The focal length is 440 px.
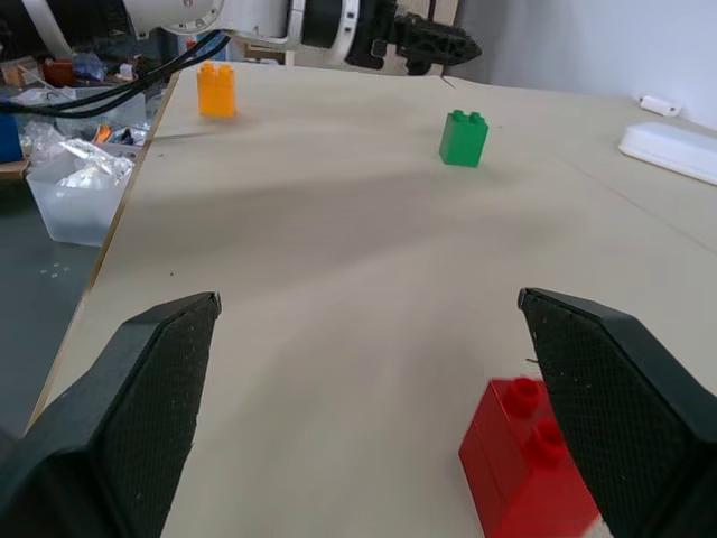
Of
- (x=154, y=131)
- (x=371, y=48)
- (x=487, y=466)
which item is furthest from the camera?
(x=154, y=131)

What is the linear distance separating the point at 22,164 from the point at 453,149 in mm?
1288

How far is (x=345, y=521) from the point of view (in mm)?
132

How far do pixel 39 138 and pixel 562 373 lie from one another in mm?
1511

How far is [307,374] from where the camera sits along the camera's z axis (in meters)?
0.178

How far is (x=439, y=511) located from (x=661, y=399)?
100 millimetres

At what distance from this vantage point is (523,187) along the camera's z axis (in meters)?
0.386

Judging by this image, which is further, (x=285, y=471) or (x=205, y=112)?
(x=205, y=112)

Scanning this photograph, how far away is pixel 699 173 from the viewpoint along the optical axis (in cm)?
46.7

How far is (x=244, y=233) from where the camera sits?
26.8 cm

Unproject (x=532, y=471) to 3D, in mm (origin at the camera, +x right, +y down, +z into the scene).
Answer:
(47, 54, 116)

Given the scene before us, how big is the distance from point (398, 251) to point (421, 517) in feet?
0.515

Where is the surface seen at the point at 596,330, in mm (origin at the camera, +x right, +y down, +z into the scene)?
(41, 11, 74)

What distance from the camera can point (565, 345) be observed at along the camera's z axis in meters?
0.084

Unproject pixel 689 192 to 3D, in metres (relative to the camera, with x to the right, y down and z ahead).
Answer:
(0.332, -0.073, 0.432)

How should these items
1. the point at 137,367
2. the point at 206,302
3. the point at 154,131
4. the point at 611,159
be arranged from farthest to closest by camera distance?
1. the point at 611,159
2. the point at 154,131
3. the point at 206,302
4. the point at 137,367

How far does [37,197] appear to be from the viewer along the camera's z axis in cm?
109.3

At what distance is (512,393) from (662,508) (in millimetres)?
72

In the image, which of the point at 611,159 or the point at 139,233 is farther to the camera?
the point at 611,159

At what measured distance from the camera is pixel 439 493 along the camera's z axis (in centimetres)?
14.4

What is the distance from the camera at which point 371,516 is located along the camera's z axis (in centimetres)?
13.5

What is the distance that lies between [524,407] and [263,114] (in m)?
0.424
